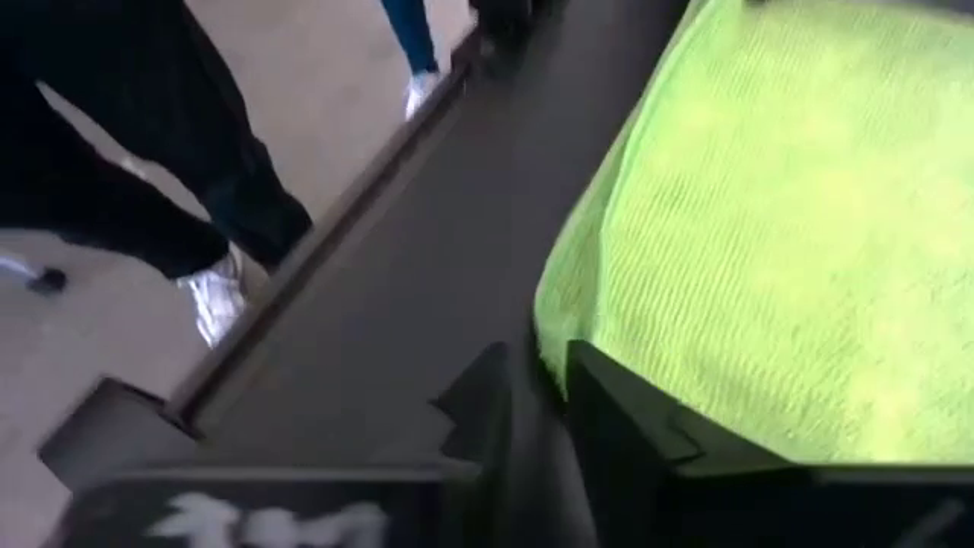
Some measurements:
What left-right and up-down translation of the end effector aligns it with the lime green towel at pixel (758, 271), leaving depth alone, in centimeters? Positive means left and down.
-7.5, -0.2

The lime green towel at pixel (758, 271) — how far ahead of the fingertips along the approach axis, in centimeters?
5.1

